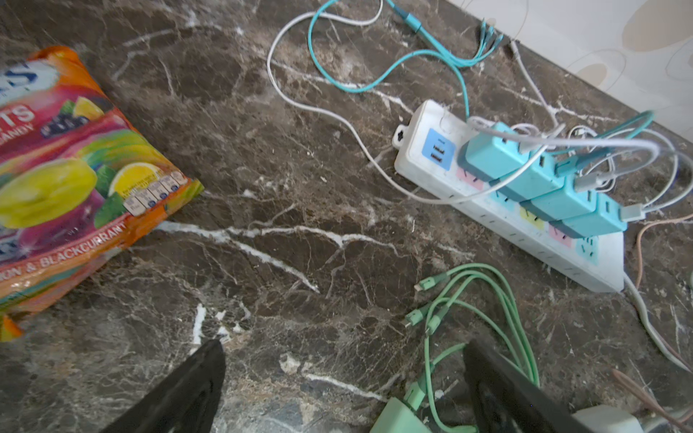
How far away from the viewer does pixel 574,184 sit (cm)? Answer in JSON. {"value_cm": 22.3}
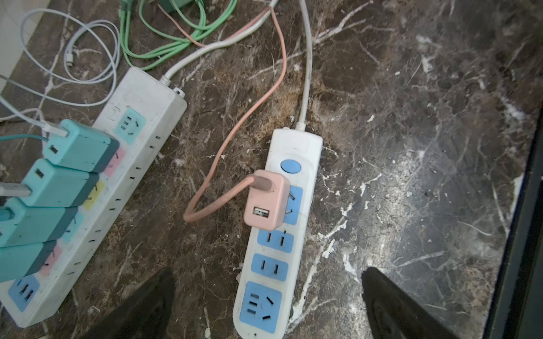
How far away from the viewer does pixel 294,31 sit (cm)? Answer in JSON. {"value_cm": 24.0}
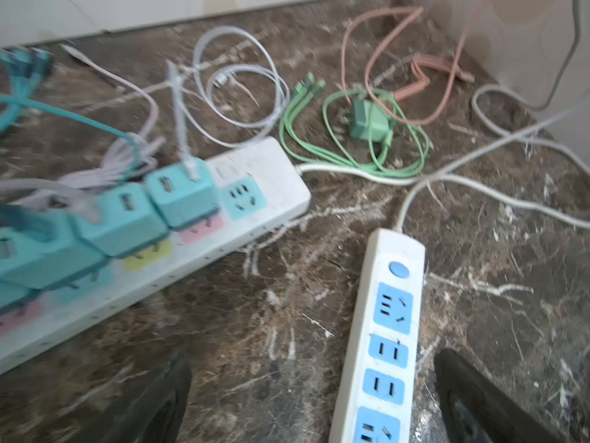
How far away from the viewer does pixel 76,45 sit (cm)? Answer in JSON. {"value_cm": 31.2}
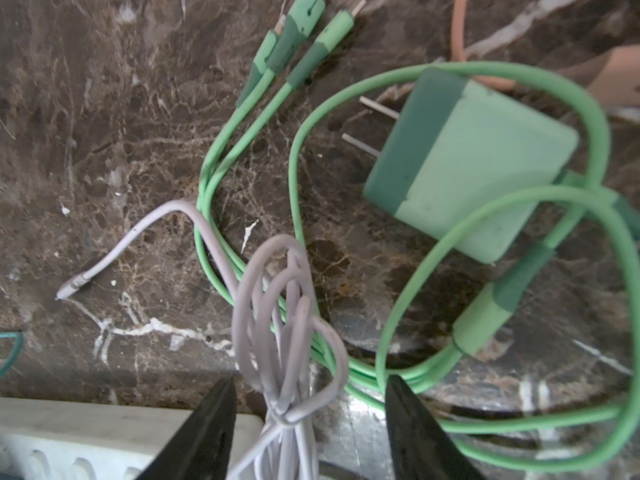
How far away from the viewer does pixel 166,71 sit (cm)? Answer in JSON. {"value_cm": 13.4}
